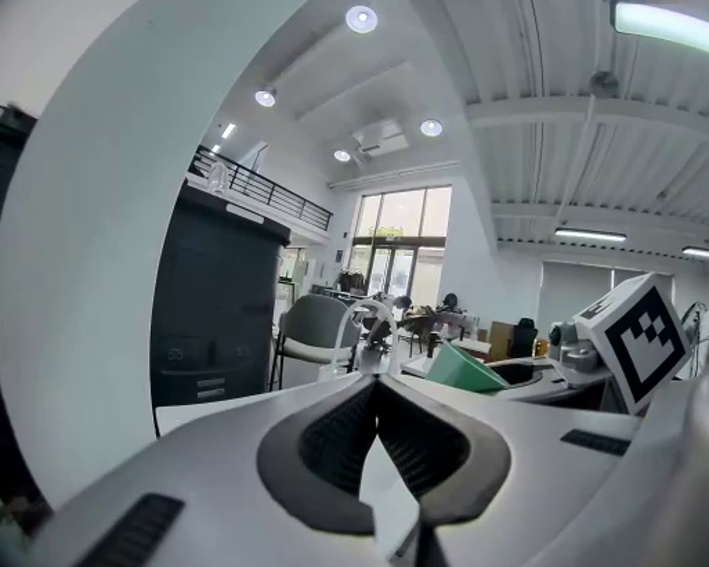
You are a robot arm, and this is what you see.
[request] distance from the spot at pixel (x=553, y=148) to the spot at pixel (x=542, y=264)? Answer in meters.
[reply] It comes to 3.224 m.
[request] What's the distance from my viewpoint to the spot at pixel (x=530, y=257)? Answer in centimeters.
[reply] About 369.8 cm.
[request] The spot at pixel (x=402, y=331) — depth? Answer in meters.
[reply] It's about 2.948 m away.
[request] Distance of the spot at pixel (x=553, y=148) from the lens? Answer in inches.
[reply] Looks like 51.7 in.
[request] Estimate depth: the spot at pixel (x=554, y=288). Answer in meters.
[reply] It's about 3.423 m away.
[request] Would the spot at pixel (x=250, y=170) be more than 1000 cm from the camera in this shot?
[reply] no
